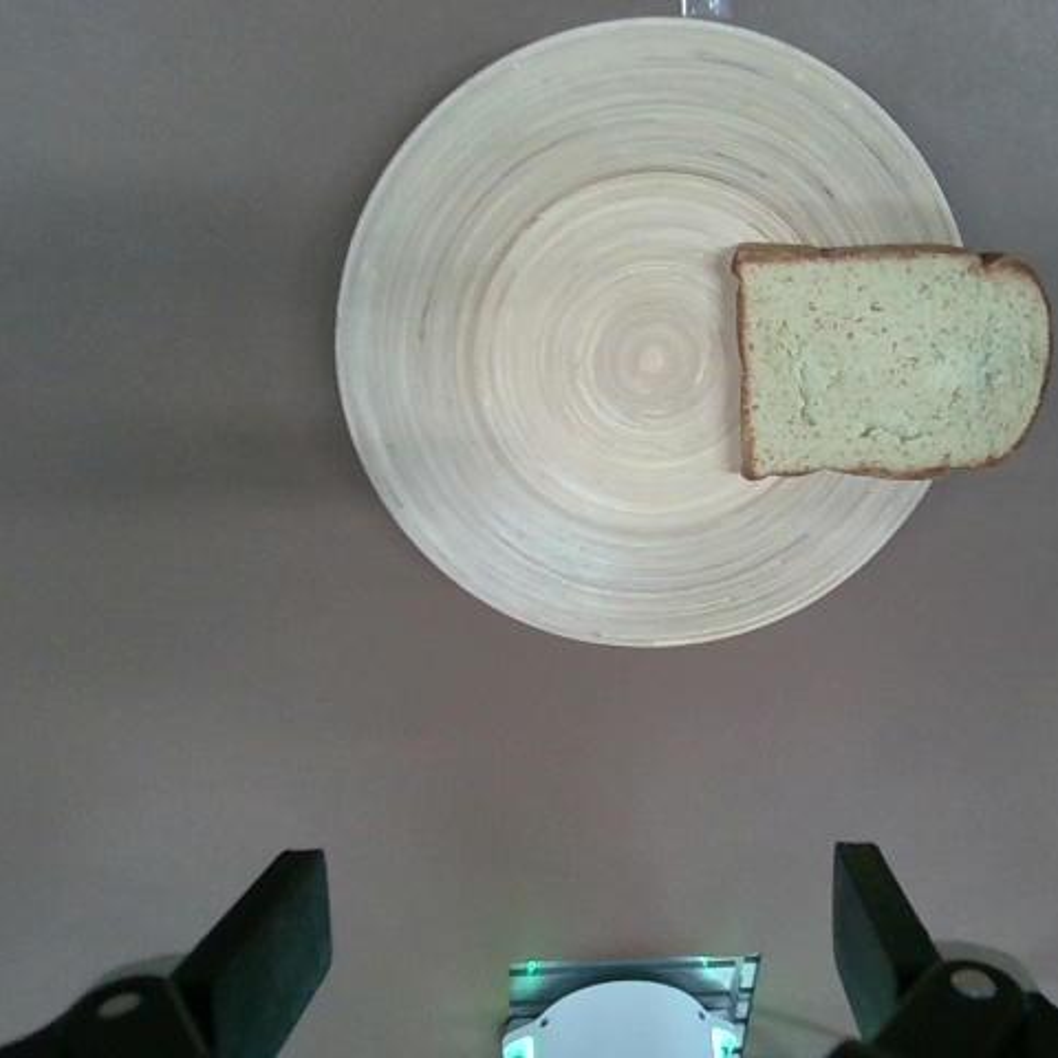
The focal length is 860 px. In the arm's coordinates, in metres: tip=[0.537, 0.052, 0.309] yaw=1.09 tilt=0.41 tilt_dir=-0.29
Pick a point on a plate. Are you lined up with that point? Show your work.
Plate: pixel (541, 364)
Where the gripper would land: (568, 378)
Error right in the picture ≈ -0.014 m
Error up in the picture ≈ 0.009 m
Picture right, in the arm's axes = (cos(yaw), sin(yaw)) = (cos(1.09), sin(1.09)) = (0.462, 0.887)
Picture up, in the arm's axes = (-sin(yaw), cos(yaw)) = (-0.887, 0.462)
Move = error right × picture right + error up × picture up = -0.014 × (0.462, 0.887) + 0.009 × (-0.887, 0.462) = (-0.014, -0.008) m
Goal = tip + move = (0.537, 0.052) + (-0.014, -0.008) = (0.523, 0.044) m
Distance to move = √((-0.014)² + (-0.008)²) = 0.016 m
Lined up (within 0.02 m)? 0.016 < 0.02, so yes
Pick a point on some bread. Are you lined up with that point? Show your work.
Bread: pixel (893, 362)
Where the gripper would land: (568, 378)
Error right in the picture ≈ 0.154 m
Error up in the picture ≈ 0.015 m
Picture right, in the arm's axes = (cos(yaw), sin(yaw)) = (cos(1.09), sin(1.09)) = (0.462, 0.887)
Picture up, in the arm's axes = (-sin(yaw), cos(yaw)) = (-0.887, 0.462)
Move = error right × picture right + error up × picture up = 0.154 × (0.462, 0.887) + 0.015 × (-0.887, 0.462) = (0.058, 0.144) m
Goal = tip + move = (0.537, 0.052) + (0.058, 0.144) = (0.595, 0.196) m
Distance to move = √(0.058² + 0.144²) = 0.155 m
Lined up (within 0.02 m)? 0.155 ≥ 0.02, so no
